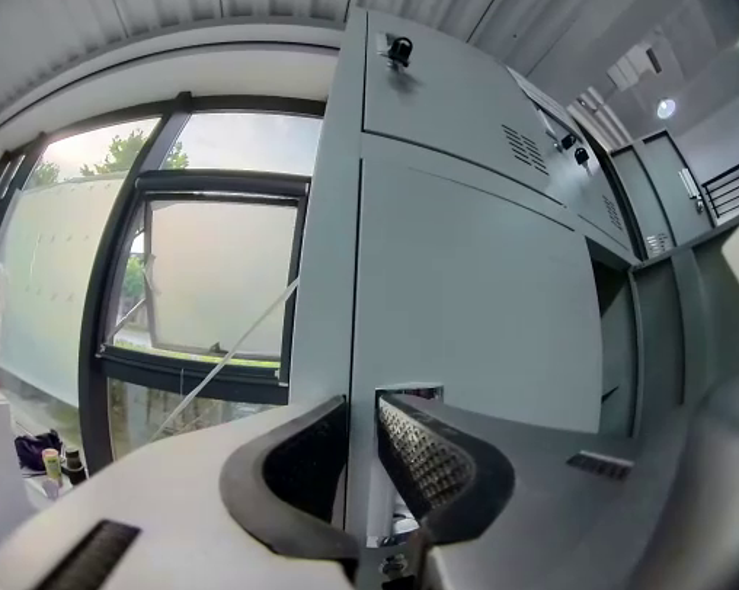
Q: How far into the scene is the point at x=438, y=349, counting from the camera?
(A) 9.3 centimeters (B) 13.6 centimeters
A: (B)
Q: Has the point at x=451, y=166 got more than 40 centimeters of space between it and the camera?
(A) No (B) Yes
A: (A)
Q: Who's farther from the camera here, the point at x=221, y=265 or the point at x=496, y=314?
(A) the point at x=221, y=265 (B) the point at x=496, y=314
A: (A)
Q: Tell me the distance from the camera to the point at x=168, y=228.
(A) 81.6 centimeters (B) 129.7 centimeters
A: (A)
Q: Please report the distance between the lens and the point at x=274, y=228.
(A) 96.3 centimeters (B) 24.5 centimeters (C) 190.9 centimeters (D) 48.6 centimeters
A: (A)
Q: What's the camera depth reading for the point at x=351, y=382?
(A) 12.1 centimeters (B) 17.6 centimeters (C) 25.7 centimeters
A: (A)
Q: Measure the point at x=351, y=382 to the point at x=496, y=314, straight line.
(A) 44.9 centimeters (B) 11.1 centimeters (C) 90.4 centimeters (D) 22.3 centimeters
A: (B)
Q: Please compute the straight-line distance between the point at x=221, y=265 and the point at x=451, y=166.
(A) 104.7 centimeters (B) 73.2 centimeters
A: (A)
